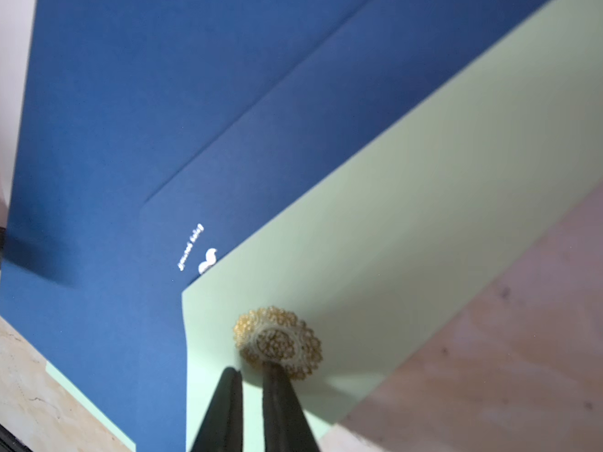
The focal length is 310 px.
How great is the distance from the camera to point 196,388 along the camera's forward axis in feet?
0.36

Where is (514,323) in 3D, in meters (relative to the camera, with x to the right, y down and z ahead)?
(0.044, 0.019, 0.076)

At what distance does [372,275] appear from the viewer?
0.08m

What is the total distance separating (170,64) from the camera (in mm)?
70

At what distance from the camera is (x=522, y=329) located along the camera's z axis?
7.5 centimetres

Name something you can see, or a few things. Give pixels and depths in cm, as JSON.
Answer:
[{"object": "gold emblem", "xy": [277, 343], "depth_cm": 9.2}]

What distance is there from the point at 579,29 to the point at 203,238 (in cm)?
8.6

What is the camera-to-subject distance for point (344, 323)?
0.287 ft

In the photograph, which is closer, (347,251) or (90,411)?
(347,251)

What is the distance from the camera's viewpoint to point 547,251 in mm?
69

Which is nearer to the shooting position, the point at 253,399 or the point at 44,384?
the point at 253,399

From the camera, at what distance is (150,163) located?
82mm

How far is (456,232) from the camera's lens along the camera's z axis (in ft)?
0.24

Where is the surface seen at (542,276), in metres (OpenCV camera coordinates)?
(0.047, 0.009, 0.071)

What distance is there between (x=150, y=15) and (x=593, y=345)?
0.384ft

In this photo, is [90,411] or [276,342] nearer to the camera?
[276,342]

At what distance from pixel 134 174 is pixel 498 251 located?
0.304 feet
